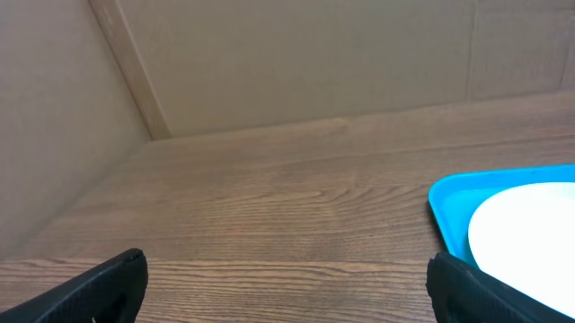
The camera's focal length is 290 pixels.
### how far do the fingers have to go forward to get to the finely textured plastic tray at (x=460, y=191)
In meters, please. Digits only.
0.219

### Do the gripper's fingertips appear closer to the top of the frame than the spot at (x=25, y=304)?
yes

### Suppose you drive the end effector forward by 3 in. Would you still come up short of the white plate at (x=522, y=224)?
yes

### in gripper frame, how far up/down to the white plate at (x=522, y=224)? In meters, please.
0.105 down

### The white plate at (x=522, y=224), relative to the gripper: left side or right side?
right

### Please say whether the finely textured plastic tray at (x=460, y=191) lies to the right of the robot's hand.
yes

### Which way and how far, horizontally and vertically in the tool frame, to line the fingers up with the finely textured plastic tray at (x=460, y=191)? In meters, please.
0.200 to the right, then 0.107 down

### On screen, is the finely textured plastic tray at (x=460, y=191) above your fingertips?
yes

